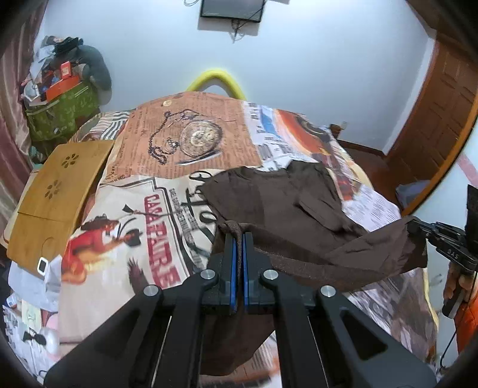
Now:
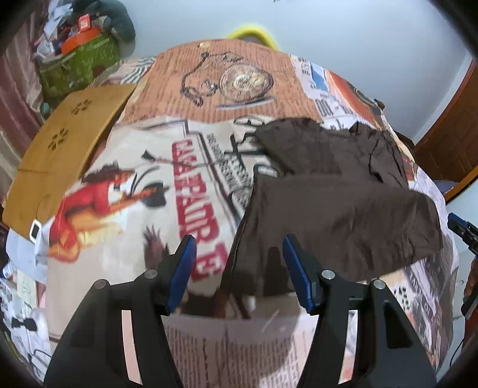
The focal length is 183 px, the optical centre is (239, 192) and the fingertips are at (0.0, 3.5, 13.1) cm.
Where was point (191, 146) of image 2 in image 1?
[158, 200]
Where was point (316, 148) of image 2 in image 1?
[246, 193]
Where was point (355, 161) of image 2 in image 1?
[284, 196]
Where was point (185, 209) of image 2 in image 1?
[153, 247]
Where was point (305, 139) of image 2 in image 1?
[238, 187]
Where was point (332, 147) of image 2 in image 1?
[260, 190]
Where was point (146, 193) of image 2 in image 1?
[127, 237]
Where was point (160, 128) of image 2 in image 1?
[135, 186]
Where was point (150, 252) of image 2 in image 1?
[132, 274]
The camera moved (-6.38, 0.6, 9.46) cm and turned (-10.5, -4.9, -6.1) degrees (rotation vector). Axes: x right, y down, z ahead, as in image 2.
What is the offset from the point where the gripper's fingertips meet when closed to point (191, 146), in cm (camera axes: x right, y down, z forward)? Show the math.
In image 1: (158, 200)
Lens distortion: too large to triangulate
Estimated depth ≈ 29.4 cm
Right of the camera ≈ -8.0 cm
Down from the camera ≈ -7.6 cm
From the fingertips = (right, down, depth) − fingertips = (-8.0, -7.6, 29.4) − (0.0, 3.5, 13.1) = (-8.0, -11.1, 16.3) cm
Would the fingertips close on that exact spot? no
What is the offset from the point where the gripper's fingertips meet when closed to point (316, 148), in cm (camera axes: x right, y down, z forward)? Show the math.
In image 1: (246, 193)
Lens distortion: too large to triangulate
Estimated depth ≈ 22.6 cm
Right of the camera ≈ 10.4 cm
Down from the camera ≈ -5.9 cm
From the fingertips = (right, down, depth) − fingertips = (10.4, -5.9, 22.6) − (0.0, 3.5, 13.1) = (10.4, -9.4, 9.5) cm
Would the fingertips close on that exact spot? no
